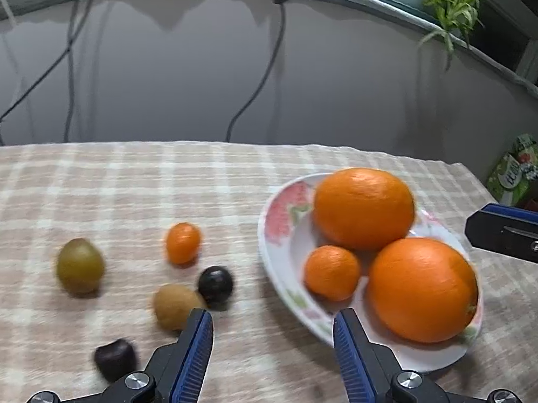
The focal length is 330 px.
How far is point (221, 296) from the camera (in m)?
0.191
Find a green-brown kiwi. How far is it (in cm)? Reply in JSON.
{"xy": [79, 266], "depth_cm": 16.5}
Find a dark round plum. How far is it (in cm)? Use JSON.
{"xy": [215, 285], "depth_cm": 18.9}
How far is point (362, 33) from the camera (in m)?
0.427
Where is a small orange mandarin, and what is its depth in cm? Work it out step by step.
Position in the image: (183, 242)
Endpoints: (183, 222), (183, 268)
Apparent size = 268 - 222 = 46 px
True size ≈ 3.0 cm
Depth = focal length * true size / apparent size = 330 * 3.0 / 46 = 21.5 cm
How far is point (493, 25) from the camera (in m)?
1.171
